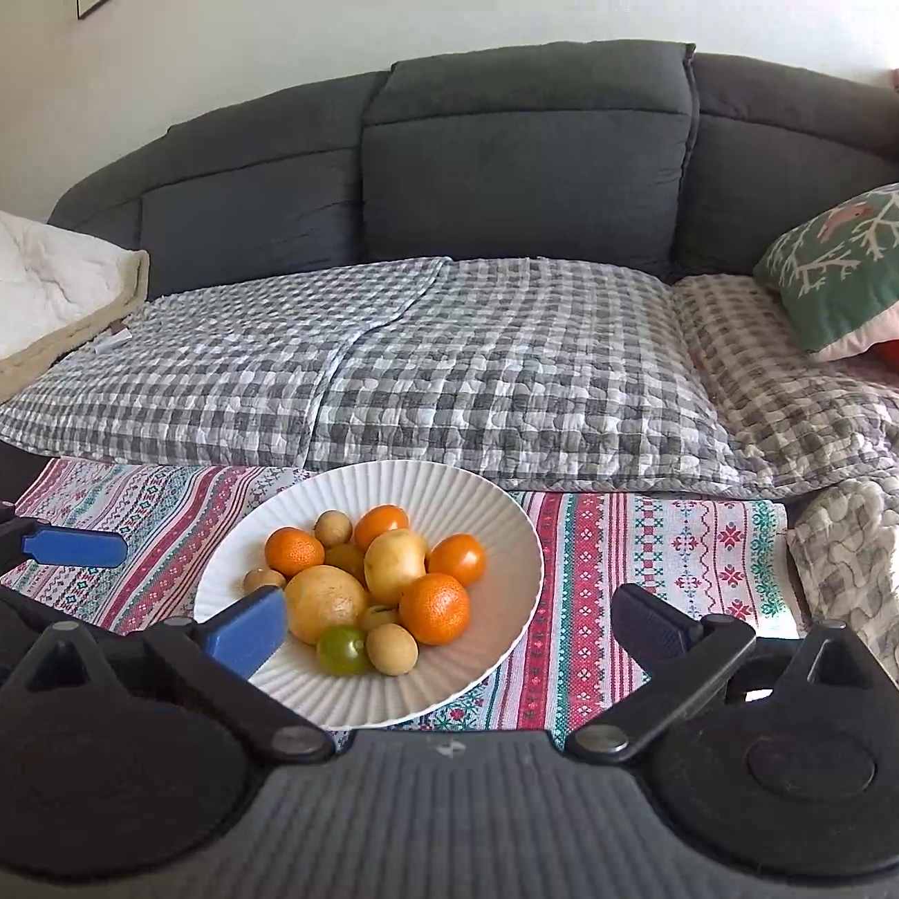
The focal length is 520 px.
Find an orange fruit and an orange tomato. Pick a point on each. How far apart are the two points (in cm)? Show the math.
Orange fruit: at (436, 606), depth ≈ 25.4 cm
Orange tomato: at (458, 557), depth ≈ 28.7 cm
Gap in the image plane ≈ 2.3 cm
Depth gap = 28.7 - 25.4 = 3.3 cm
Distance = √(gap in the image plane² + depth gap²) = √(2.3² + 3.3²) = 4.0 cm
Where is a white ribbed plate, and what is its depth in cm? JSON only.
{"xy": [447, 501], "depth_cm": 34.9}
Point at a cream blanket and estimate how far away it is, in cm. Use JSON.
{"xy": [55, 282], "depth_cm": 95.3}
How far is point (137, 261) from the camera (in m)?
0.936
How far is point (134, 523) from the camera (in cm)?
41.3
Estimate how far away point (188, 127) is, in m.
0.928
